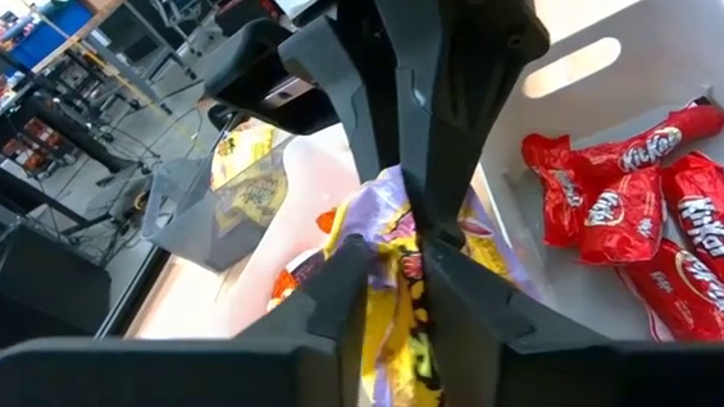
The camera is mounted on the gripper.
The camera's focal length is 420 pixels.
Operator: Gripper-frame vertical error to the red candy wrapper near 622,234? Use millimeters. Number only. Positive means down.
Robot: +35
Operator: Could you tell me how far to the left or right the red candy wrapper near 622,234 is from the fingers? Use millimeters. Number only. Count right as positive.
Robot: +115
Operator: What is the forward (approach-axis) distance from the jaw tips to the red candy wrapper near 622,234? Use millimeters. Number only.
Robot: 78
